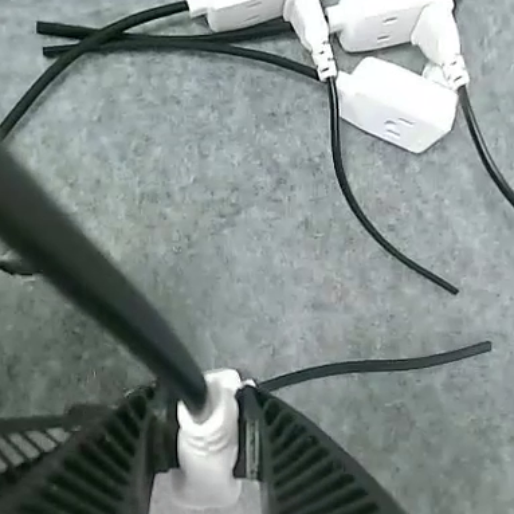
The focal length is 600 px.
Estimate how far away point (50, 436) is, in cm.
14.2
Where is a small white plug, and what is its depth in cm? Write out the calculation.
Pixel: (303, 10)
Edge pixels: (297, 34), (328, 27)
Span in the image = √((328 - 297)² + (34 - 27)²) = 32 px
True span ≈ 1.4 cm
Depth = focal length · true span / span in the image = 600 · 1.4 / 32 = 26.2 cm
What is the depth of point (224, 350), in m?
0.274
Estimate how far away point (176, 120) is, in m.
0.274
